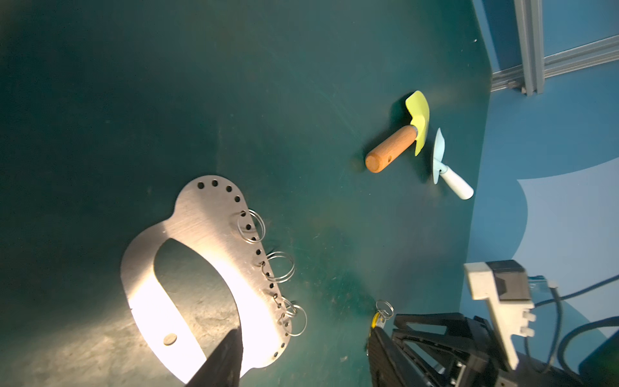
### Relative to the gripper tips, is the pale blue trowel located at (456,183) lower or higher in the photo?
In the photo, the pale blue trowel located at (456,183) appears higher than the gripper tips.

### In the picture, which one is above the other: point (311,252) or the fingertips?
Point (311,252) appears above the fingertips in the picture.

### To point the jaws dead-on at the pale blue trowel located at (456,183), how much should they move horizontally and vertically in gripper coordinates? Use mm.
The gripper should go 276 mm to the right and 39 mm down.

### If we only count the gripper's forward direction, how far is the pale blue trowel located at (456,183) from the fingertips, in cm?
Looks like 30.4 cm.

